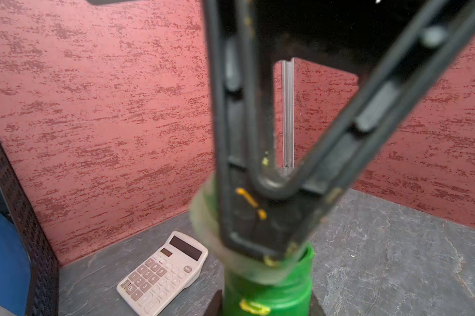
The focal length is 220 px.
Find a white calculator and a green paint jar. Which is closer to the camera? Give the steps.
White calculator: at (170, 270), depth ≈ 42.7 cm
Green paint jar: at (263, 311), depth ≈ 6.5 cm
Depths: 6.5 < 42.7
Closer to the camera: green paint jar
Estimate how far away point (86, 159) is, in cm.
49.6
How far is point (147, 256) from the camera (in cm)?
49.6
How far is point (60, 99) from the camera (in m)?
0.444
